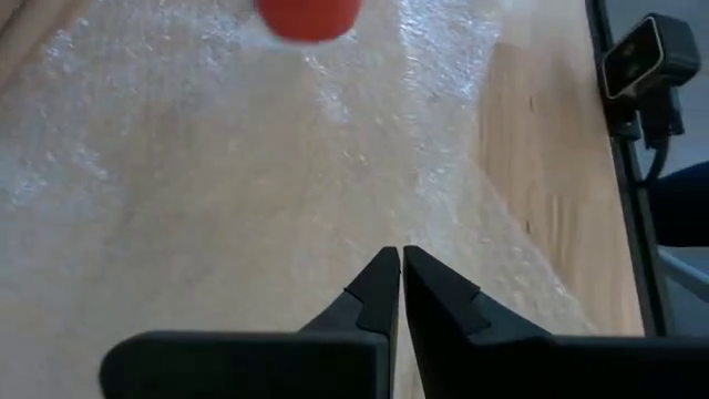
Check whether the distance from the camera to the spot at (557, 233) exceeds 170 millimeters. yes
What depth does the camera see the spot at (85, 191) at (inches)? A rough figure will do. ~8 inches
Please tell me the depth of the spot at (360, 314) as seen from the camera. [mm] ~65 millimeters
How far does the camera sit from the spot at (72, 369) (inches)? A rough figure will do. ~7 inches
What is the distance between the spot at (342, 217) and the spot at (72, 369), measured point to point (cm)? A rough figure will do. ~16 centimeters
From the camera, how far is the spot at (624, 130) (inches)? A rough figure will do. ~10 inches
